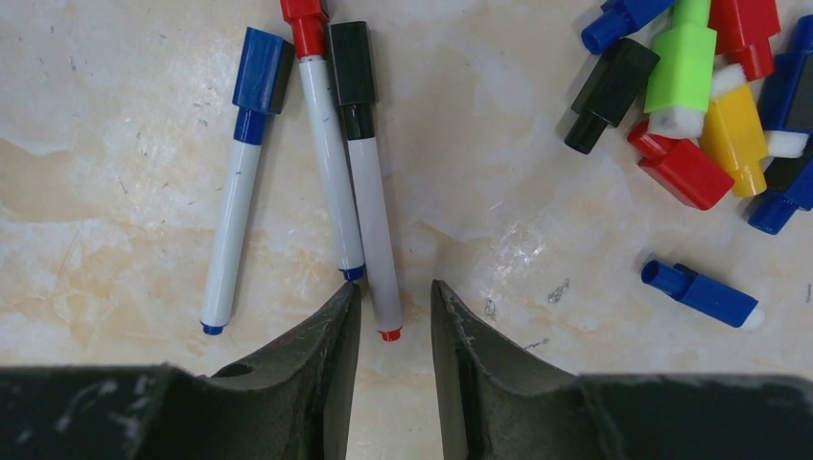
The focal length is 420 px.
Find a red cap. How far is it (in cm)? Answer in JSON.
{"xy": [676, 162], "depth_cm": 12.7}
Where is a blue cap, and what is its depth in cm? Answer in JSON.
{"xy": [267, 59], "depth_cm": 12.0}
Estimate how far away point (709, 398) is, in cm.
3.3
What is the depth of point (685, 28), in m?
0.117
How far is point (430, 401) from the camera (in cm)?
16.3
